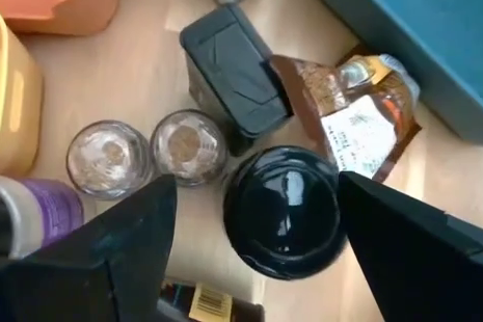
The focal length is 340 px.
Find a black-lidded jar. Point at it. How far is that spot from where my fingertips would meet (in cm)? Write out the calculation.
Where the fingertips would meet: pixel (252, 193), depth ≈ 10.9 cm
Black-lidded jar: pixel (286, 234), depth ≈ 11.0 cm
Ahead = object depth − fingertip depth = 11.0 − 10.9 = 0.1 cm
Right of the fingertips ≈ 1.1 cm
Down from the fingertips ≈ 1.3 cm
Straight-line distance = √(ahead² + right² + down²) = √(0.1² + 1.1² + 1.3²) = 1.7 cm
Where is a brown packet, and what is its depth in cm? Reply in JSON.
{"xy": [322, 89], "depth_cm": 15.4}
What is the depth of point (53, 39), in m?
0.23
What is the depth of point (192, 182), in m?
0.16
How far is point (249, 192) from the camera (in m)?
0.11
